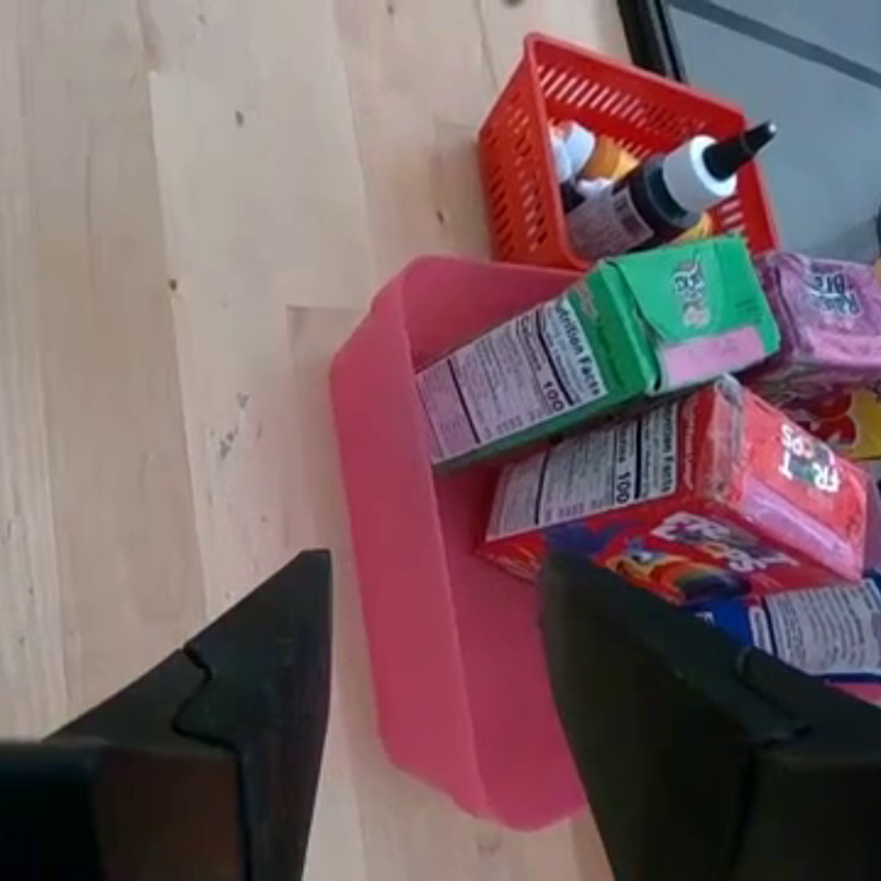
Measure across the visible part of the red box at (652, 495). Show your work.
Real size ≈ 12.5 cm
Endpoints: (493, 514), (860, 472)
Size in the image = √((860 − 493)² + (514 − 472)²) = 369 px
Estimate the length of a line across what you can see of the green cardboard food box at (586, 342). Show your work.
Real size ≈ 3.8 cm
Endpoints: (568, 289), (610, 409)
Size in the image = √((610 − 568)² + (409 − 289)²) = 127 px
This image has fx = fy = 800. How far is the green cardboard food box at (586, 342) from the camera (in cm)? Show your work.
Depth = focal length × real size / size in the image = 800 × 3.8 / 127 = 23.9 cm
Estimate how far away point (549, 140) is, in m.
0.34
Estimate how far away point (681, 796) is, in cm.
6.9
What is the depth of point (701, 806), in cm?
6.6
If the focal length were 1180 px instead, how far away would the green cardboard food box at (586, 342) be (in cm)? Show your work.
Depth = focal length × real size / size in the image = 1180 × 3.8 / 127 = 35.3 cm
